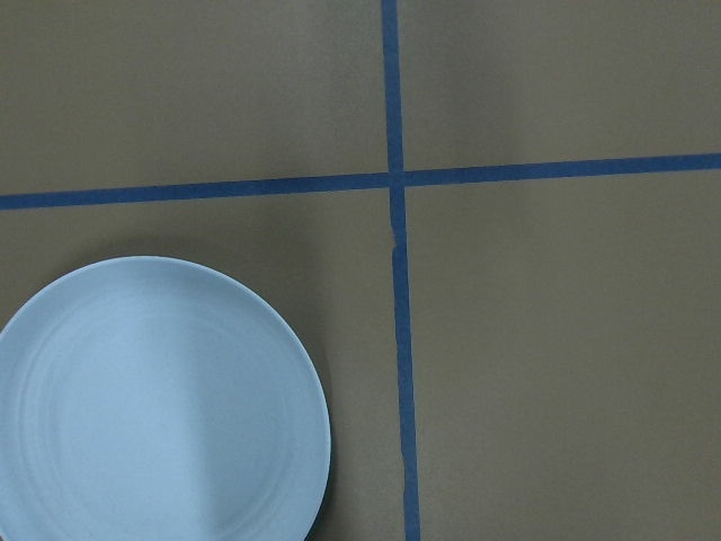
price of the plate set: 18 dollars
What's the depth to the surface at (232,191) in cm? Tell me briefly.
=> Approximately 34.6 cm.
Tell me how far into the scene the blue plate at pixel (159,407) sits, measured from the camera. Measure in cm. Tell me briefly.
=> About 35.0 cm.
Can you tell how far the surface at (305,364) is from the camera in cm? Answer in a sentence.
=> The camera is 33.0 cm from the surface at (305,364).
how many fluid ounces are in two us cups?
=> there are 16 us fluid ounces in two us cups.
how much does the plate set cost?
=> 18 dollars
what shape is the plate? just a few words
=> round, like a circle
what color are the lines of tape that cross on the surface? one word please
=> blue
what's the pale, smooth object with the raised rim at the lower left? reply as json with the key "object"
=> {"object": "plate"}
